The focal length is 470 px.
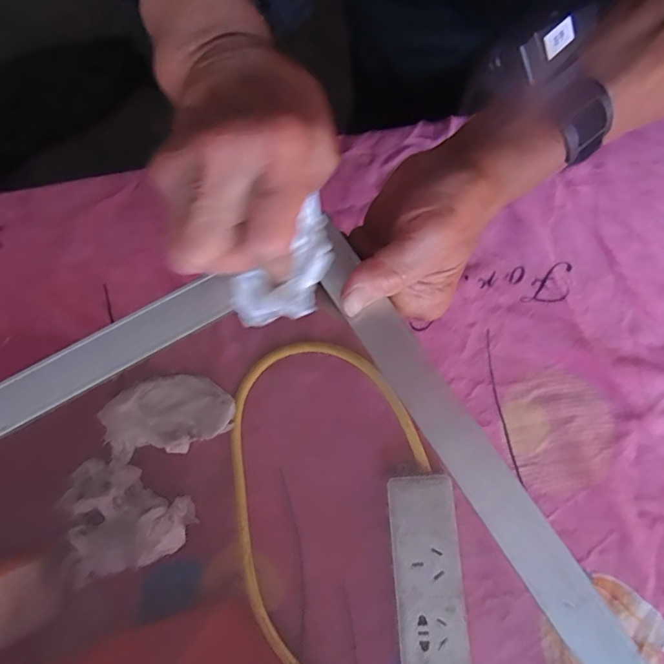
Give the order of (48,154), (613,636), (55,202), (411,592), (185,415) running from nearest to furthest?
1. (613,636)
2. (411,592)
3. (185,415)
4. (55,202)
5. (48,154)

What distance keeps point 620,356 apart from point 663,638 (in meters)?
0.227

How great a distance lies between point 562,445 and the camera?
1.345ft

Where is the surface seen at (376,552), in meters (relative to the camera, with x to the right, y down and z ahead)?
(0.037, 0.182, 0.390)

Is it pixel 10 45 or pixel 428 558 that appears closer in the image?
pixel 428 558

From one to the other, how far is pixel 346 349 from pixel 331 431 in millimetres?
73

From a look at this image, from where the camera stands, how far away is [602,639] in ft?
0.729

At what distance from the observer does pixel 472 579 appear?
1.275 feet

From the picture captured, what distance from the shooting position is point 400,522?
37.2cm

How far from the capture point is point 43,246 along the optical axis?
43.4cm

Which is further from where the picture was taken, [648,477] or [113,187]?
[113,187]

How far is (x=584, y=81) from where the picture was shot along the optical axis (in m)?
0.277

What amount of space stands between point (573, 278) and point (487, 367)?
0.385 feet

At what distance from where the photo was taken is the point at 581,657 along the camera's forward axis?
0.731 ft

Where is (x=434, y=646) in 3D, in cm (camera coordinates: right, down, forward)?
(7.7, 23.6, 35.3)

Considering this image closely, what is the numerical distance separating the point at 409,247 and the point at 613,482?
0.305 metres

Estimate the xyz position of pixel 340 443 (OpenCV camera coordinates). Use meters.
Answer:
(0.007, 0.097, 0.412)

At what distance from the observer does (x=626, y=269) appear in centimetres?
43.9

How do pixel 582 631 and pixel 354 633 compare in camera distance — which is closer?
pixel 582 631

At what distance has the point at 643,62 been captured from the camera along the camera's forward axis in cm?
27.4

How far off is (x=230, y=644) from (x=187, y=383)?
0.652 feet

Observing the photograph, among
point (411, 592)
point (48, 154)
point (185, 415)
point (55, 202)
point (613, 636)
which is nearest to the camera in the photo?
point (613, 636)

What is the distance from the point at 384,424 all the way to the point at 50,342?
311 millimetres
